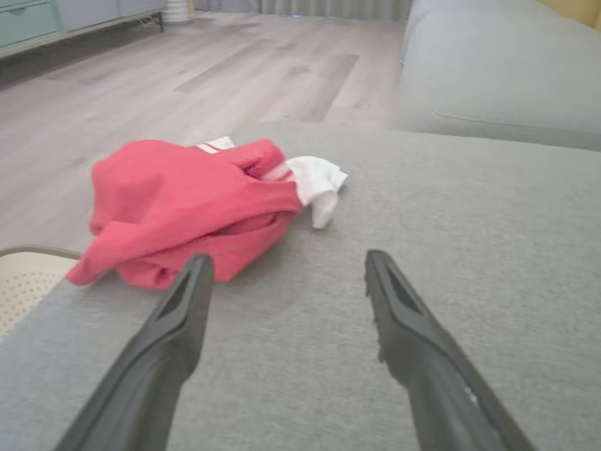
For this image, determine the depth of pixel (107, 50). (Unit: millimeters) 2292 millimeters
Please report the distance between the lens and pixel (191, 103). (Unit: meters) 1.570 meters
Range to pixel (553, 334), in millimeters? 209 millimeters
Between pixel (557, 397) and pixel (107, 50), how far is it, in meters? 2.729 meters
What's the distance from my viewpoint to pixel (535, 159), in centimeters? 37.7 centimeters
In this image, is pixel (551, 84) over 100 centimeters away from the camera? No
